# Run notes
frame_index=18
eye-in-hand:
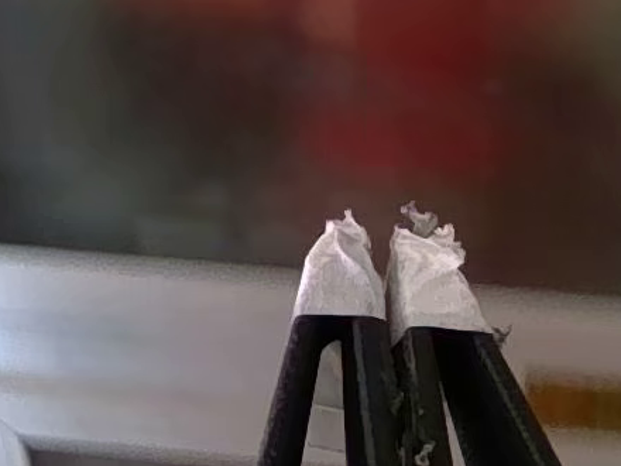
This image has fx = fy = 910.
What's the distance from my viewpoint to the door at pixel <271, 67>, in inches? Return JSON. {"result_in": 13}
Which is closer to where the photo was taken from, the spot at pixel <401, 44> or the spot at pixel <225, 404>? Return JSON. {"result": "spot at pixel <401, 44>"}
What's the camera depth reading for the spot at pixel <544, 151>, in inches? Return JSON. {"result_in": 13}
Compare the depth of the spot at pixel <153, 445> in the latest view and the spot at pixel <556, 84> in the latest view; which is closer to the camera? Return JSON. {"result": "spot at pixel <556, 84> in the latest view"}
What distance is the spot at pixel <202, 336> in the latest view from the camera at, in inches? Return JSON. {"result_in": 15}
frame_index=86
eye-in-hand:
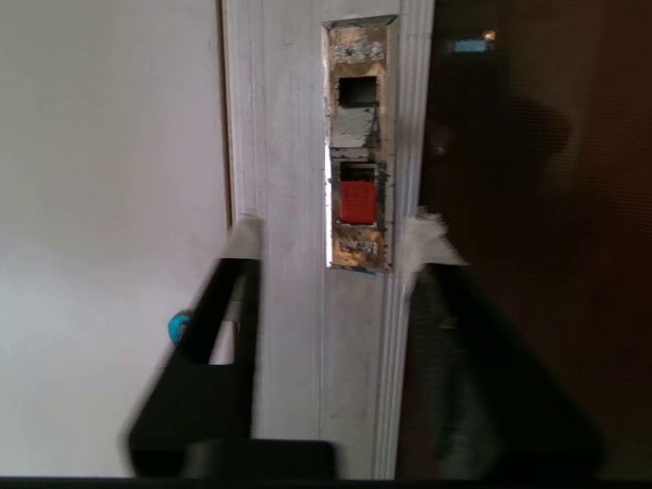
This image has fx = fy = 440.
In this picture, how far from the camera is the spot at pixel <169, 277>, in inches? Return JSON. {"result_in": 18}
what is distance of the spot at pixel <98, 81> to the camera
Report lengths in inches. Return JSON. {"result_in": 17}
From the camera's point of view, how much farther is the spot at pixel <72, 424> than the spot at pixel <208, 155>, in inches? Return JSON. {"result_in": 7}
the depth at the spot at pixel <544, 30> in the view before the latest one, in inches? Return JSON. {"result_in": 12}
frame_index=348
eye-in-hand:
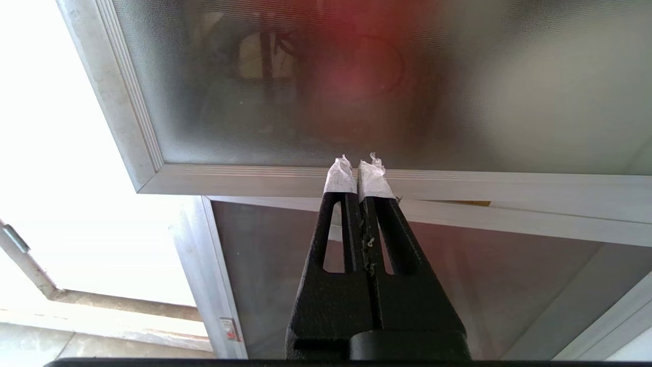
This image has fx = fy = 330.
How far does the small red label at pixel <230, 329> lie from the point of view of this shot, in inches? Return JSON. {"result_in": 24}
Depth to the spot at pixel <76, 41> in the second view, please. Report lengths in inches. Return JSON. {"result_in": 16}
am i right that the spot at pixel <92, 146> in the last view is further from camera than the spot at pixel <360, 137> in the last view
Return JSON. {"result": true}
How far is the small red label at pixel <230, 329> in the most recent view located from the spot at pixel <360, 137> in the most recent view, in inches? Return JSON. {"result_in": 18}
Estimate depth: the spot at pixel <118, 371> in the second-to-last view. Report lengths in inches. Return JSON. {"result_in": 21}
